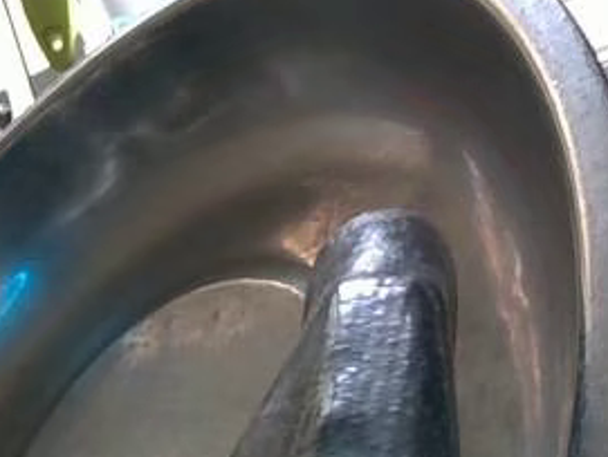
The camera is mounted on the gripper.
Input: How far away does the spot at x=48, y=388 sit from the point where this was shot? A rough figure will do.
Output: 9 inches
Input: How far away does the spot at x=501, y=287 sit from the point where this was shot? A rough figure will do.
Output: 5 inches
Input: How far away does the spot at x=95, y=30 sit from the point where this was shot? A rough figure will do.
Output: 21 inches
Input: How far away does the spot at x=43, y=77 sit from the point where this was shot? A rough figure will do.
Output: 21 inches
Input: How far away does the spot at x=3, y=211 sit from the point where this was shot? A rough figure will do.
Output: 9 inches
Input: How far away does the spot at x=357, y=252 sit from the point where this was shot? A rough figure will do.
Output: 3 inches
